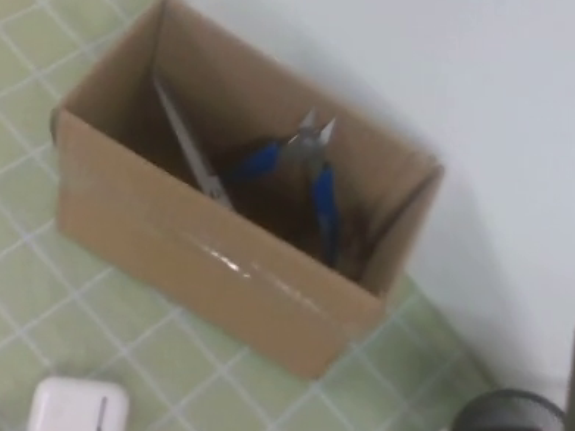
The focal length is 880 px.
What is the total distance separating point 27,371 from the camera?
0.613 meters

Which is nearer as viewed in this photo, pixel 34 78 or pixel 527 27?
pixel 527 27

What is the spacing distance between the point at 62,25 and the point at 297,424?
40.8 cm

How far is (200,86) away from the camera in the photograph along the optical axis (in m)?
0.637

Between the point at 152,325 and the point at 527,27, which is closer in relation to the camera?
the point at 527,27

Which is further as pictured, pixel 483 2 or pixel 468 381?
pixel 468 381

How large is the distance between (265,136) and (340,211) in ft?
0.263

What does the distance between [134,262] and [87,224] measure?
0.141 ft

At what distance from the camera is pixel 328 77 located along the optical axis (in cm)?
68.1

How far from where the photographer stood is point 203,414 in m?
0.633

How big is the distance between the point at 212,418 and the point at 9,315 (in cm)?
16.1

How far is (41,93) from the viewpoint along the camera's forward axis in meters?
0.745

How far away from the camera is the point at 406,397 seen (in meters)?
0.689

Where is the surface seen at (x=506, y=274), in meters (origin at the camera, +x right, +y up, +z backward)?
(0.153, -0.041, -0.616)

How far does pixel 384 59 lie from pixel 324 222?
0.127 metres

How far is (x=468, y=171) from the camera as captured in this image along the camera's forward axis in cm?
59.9

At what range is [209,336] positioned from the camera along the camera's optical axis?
0.666 m

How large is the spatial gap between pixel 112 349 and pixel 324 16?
287 millimetres

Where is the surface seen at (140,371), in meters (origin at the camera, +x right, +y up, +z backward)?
(-0.105, -0.112, -0.636)

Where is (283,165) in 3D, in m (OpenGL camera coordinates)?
(-0.003, 0.037, -0.653)

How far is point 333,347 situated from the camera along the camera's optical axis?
581 mm
